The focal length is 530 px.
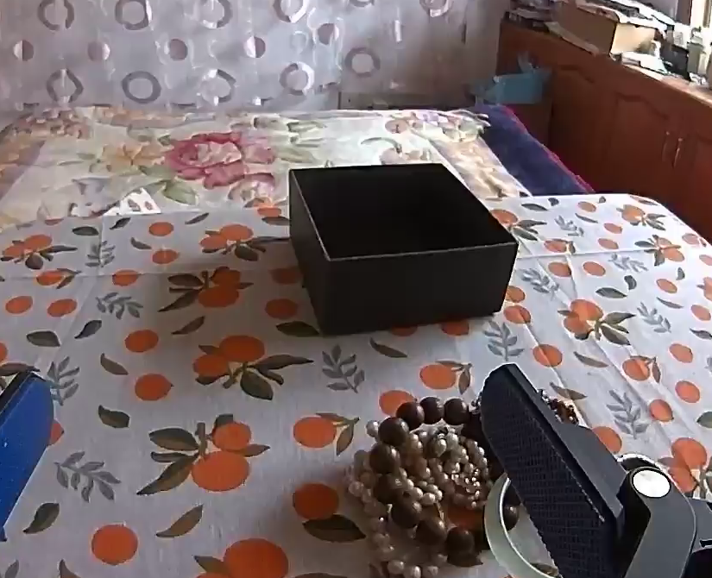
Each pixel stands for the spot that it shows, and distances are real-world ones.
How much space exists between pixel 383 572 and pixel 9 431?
0.180 m

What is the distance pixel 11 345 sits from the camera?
28.7 centimetres

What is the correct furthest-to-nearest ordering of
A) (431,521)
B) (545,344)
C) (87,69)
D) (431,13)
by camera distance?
(431,13)
(87,69)
(545,344)
(431,521)

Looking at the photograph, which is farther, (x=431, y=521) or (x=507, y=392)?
(x=431, y=521)

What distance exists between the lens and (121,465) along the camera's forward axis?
23.6cm

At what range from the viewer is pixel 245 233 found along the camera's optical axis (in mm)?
422

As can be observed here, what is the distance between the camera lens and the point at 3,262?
356mm

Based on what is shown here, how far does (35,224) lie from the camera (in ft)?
1.328

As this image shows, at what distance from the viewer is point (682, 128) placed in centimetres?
134.3

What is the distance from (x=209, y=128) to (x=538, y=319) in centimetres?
118.4

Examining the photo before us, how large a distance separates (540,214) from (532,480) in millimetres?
439

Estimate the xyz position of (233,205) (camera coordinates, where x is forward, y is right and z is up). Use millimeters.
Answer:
(1029, -243, 165)

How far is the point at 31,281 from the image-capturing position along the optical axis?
0.342 metres

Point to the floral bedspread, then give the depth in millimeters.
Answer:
(232, 153), 1215 millimeters

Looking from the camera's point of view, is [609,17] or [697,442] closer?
[697,442]

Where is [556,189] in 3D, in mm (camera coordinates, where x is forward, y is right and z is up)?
(1197, 486, 223)

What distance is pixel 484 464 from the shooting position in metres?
0.250

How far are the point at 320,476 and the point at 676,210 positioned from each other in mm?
1598
